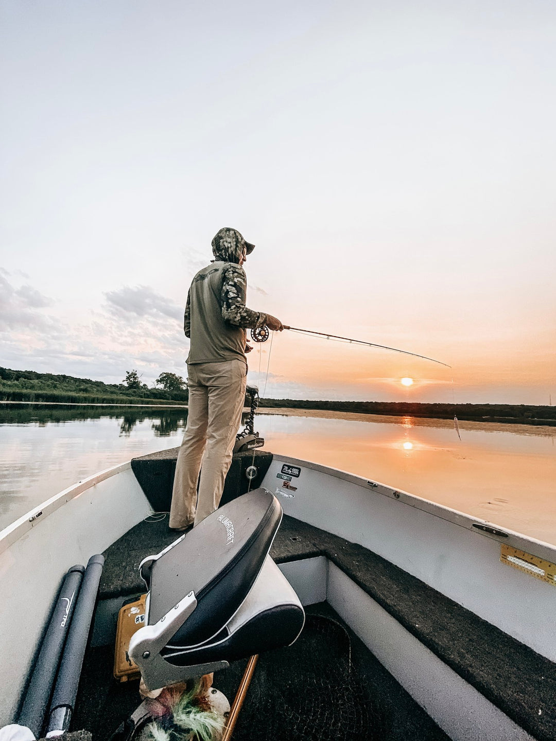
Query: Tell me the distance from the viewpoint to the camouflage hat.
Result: roughly 2.46 m
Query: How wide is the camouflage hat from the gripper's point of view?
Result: roughly 0.21 m
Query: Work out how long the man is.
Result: roughly 1.72 m
